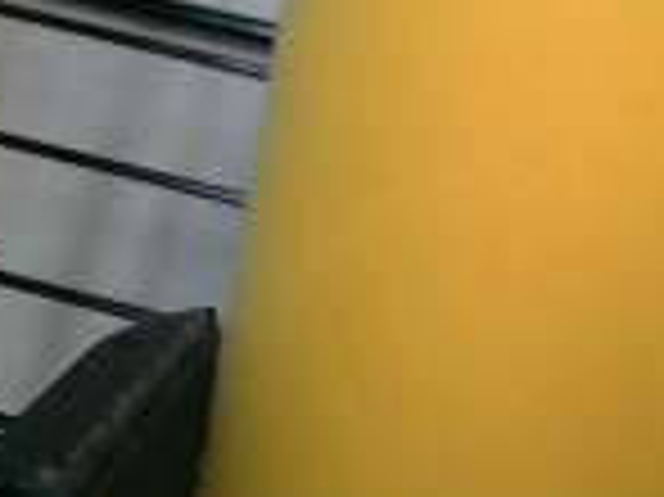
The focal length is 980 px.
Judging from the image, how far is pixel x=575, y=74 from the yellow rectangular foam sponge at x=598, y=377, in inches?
1.2

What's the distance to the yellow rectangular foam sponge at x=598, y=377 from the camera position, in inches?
3.6

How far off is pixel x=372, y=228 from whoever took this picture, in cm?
9.8

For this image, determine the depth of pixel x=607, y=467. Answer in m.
0.089

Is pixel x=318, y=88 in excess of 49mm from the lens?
yes

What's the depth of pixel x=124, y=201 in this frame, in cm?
16.7

